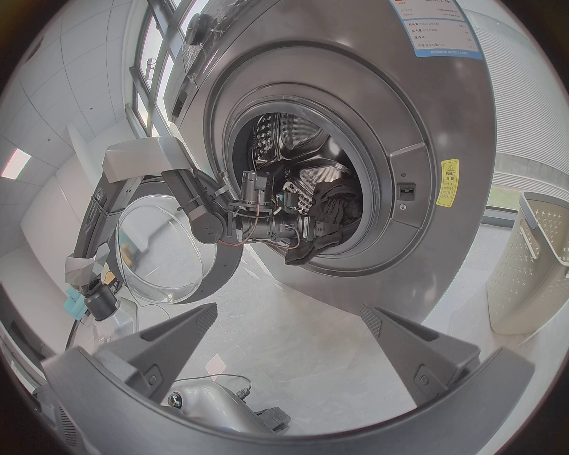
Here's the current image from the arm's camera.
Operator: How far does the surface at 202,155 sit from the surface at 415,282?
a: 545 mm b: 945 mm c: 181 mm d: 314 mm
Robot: a
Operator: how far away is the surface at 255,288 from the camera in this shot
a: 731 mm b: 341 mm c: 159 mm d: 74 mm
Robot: a
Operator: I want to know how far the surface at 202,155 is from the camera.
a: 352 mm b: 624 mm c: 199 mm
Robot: a
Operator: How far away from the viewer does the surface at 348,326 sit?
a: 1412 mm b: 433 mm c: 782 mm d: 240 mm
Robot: b
